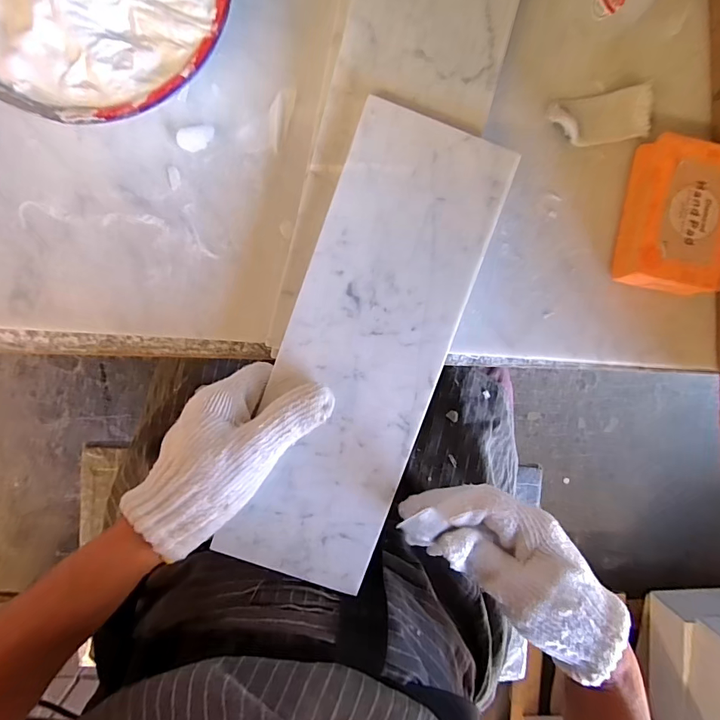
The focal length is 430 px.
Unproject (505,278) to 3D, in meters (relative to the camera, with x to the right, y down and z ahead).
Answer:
(0.104, -0.058, 0.305)

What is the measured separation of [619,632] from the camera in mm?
245

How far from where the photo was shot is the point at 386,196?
26.9 centimetres

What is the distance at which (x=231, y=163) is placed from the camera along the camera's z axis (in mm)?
291

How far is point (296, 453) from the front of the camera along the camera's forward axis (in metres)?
0.276

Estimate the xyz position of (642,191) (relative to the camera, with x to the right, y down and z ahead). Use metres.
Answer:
(0.190, -0.114, 0.288)

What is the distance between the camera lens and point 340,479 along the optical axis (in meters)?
0.278

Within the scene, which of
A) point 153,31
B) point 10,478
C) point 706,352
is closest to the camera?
point 153,31

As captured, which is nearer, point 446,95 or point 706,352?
point 446,95

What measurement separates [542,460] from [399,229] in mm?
1006

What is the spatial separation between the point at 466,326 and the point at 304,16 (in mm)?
236

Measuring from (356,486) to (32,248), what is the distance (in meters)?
0.270

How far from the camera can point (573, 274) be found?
0.308 metres

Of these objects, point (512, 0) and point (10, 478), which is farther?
point (10, 478)

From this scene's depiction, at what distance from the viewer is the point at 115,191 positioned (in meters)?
0.290

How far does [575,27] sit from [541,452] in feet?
3.259

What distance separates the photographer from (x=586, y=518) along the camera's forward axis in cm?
109.9

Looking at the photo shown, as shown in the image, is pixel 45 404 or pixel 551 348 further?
pixel 45 404

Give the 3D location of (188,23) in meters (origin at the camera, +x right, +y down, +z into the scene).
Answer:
(-0.096, -0.189, 0.240)

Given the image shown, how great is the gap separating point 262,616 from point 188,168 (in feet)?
0.970

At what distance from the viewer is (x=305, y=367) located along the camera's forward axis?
0.893ft

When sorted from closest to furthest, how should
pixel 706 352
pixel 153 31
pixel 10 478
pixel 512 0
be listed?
1. pixel 153 31
2. pixel 512 0
3. pixel 706 352
4. pixel 10 478
